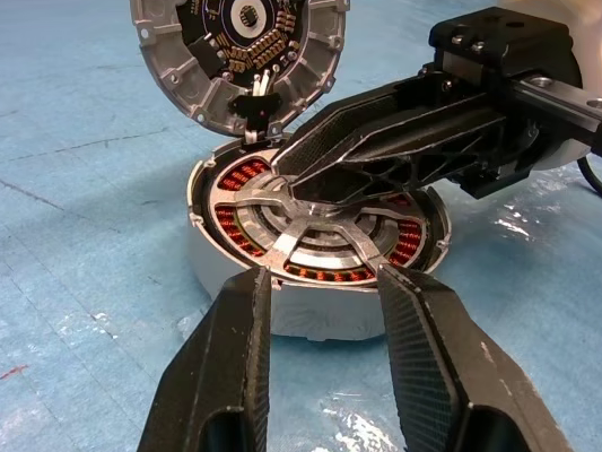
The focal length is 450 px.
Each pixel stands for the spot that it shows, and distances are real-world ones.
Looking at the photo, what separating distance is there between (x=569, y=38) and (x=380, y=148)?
7.6 cm

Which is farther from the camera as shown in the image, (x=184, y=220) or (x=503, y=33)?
(x=184, y=220)

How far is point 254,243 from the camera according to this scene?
0.473ft

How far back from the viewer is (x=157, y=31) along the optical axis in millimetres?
150

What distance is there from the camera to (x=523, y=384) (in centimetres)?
6.2

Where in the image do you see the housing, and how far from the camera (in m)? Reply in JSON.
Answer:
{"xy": [316, 249], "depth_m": 0.146}

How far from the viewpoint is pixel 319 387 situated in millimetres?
138

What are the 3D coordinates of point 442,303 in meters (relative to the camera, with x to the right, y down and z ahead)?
(0.025, 0.014, 0.078)

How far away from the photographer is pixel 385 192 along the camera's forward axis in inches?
5.93

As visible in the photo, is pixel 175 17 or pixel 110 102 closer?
pixel 175 17

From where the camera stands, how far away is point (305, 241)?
0.484ft

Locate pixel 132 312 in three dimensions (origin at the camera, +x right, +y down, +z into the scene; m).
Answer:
(-0.057, 0.030, 0.147)

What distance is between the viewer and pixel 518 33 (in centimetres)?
14.7

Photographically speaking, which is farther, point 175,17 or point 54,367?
point 175,17

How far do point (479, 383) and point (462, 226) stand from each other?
0.544ft

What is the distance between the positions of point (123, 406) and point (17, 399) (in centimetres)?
2.9

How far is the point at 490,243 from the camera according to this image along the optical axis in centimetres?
21.0

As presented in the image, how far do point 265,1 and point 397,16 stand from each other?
39.8 cm
